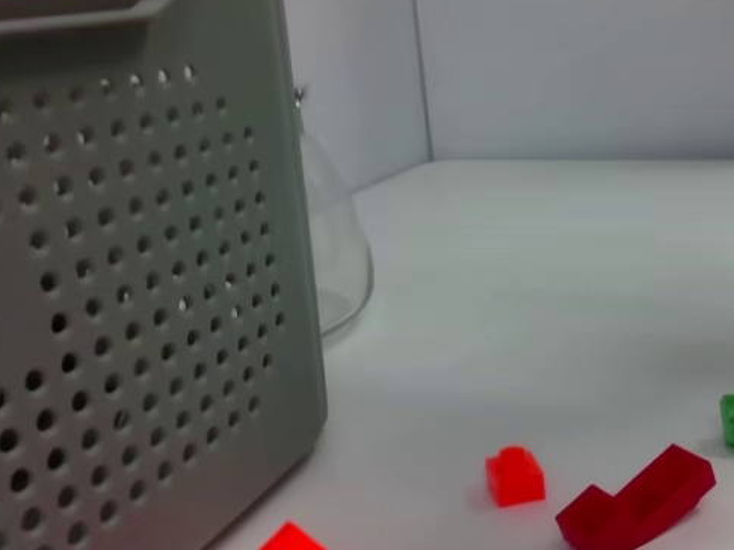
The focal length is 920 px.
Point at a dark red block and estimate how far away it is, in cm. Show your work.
Location: (603, 525)
Endpoints: (567, 540), (712, 468)
Apparent size = √((712 - 567)² + (540 - 468)²) = 162 px
True size ≈ 4.9 cm
Depth = focal length · true size / apparent size = 920 · 4.9 / 162 = 27.8 cm
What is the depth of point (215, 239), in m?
0.266
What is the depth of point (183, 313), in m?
0.255
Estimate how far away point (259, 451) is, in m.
0.290
